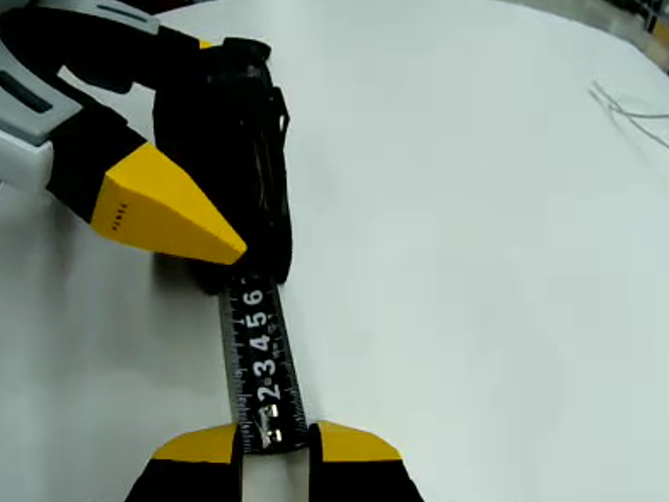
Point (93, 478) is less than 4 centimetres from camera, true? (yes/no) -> no
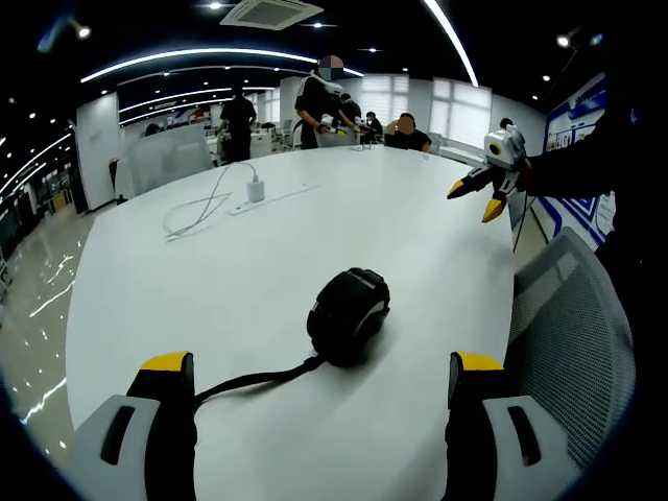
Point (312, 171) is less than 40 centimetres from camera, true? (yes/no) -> no
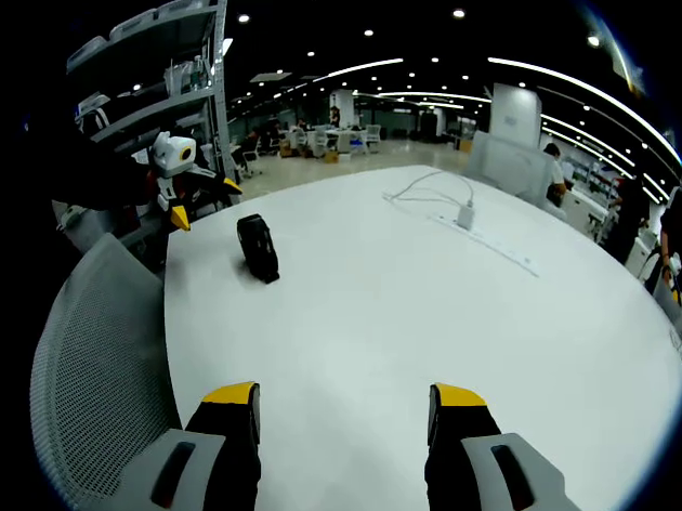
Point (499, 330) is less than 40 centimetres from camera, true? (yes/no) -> yes
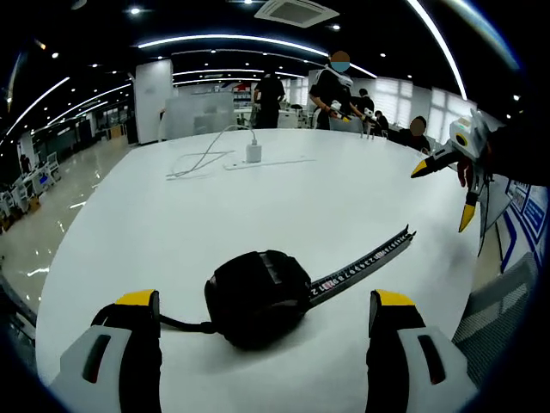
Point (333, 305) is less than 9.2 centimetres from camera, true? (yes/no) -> no
